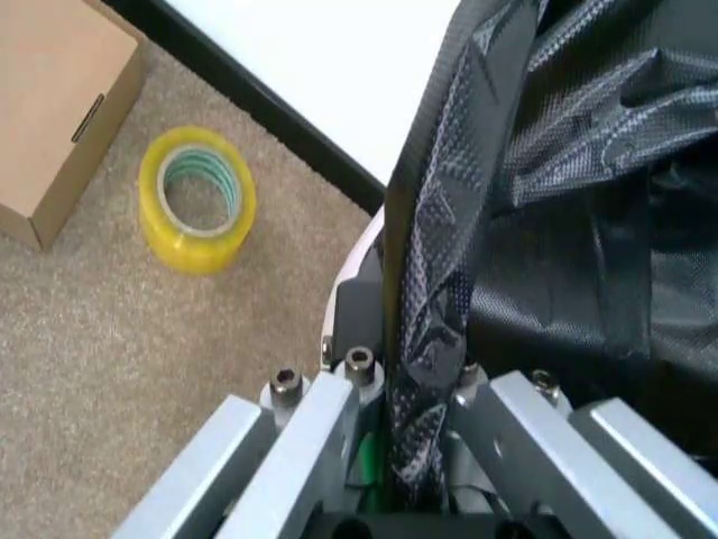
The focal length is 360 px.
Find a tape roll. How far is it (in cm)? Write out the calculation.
Pixel: (193, 151)
Opposite edges: (139, 202), (254, 197)
Size in the image = √((254 − 139)² + (202 − 197)²) = 115 px
Physical size ≈ 11.9 cm
Distance = focal length × physical size / size in the image = 360 × 11.9 / 115 = 37.3 cm
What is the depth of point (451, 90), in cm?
8.2
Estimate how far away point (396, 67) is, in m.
0.405
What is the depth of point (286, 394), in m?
0.090
